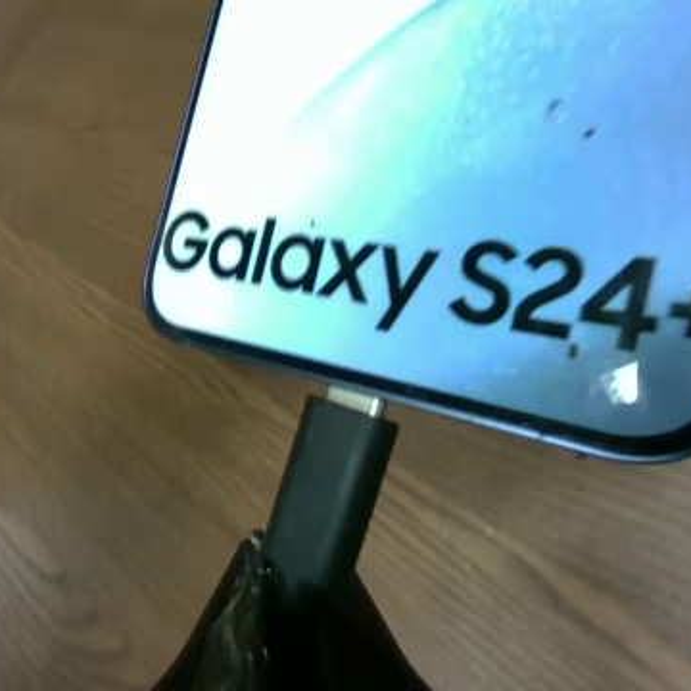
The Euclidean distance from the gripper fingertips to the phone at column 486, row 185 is 62 millimetres.
